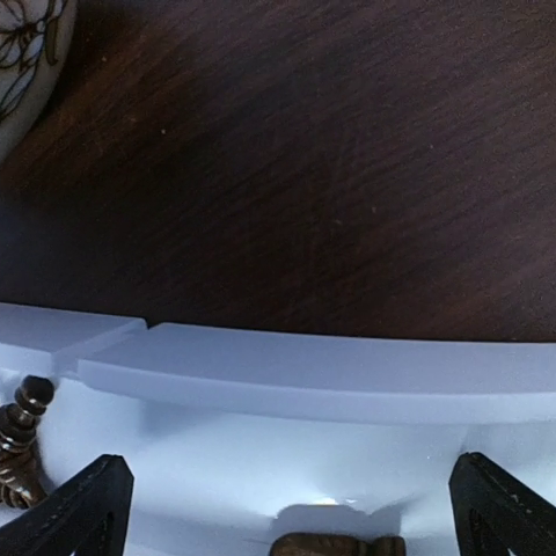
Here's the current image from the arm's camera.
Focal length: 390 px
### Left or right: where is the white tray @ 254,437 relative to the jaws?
Left

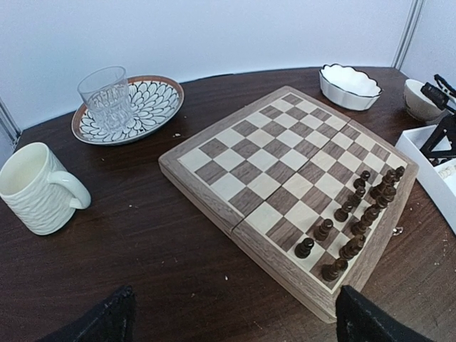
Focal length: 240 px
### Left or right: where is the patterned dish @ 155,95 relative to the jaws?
Left

